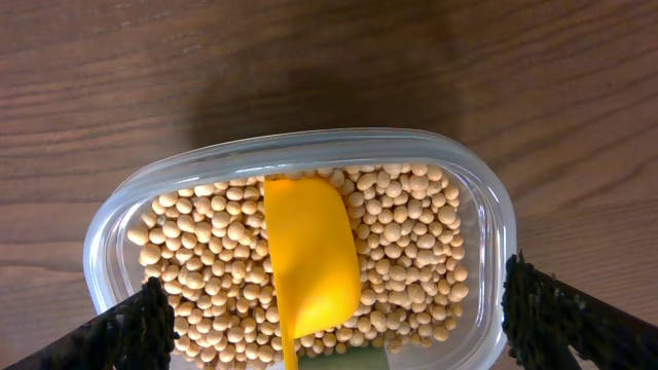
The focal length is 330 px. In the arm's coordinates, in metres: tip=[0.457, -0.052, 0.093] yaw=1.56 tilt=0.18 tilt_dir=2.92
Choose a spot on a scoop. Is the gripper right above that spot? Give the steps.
Scoop: at (309, 231)
Spot straight below the gripper: (322, 248)
Offset right in the image ≈ -0.005 m
Offset up in the image ≈ 0.007 m
Image right, in the arm's axes = (cos(yaw), sin(yaw)) = (cos(1.56), sin(1.56)) = (0.011, 1.000)
Image up, in the arm's axes = (-sin(yaw), cos(yaw)) = (-1.000, 0.011)
Move = offset right * image right + offset up * image up = -0.005 * (0.011, 1.000) + 0.007 * (-1.000, 0.011) = (-0.007, -0.005) m
Target = tip + move = (0.457, -0.052) + (-0.007, -0.005) = (0.450, -0.057) m
Distance to move = sqrt((-0.007)^2 + (-0.005)^2) = 0.009 m
Lined up (within 0.02 m)? 0.009 < 0.02, so yes
